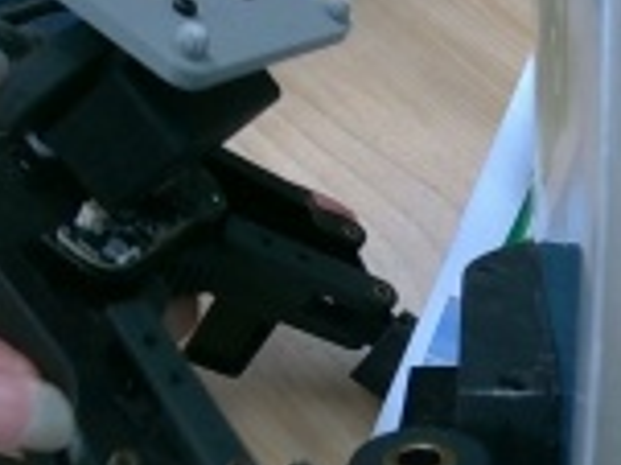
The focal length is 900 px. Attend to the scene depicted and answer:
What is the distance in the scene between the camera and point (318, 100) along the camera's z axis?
0.36 meters

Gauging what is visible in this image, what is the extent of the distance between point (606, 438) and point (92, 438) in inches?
5.25

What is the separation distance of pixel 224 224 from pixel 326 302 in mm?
37

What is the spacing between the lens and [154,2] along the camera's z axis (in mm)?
172

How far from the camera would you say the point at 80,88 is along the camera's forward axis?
7.38 inches

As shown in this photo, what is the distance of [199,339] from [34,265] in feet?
0.25

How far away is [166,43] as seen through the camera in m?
0.17

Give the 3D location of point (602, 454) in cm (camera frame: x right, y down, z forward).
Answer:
(2.2, 1.7, 6.5)

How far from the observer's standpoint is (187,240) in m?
0.22

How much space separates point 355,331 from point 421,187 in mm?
86

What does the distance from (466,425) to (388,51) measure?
11.86 inches

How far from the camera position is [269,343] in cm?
30.4

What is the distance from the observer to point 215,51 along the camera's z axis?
17.0 cm

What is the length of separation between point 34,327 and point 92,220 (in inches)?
1.01

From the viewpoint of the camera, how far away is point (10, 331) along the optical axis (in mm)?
189

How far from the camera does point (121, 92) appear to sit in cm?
18.3

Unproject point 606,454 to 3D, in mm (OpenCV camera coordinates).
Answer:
(23, 17, 65)

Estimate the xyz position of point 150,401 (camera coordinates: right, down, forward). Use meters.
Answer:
(-0.031, 0.034, 0.187)
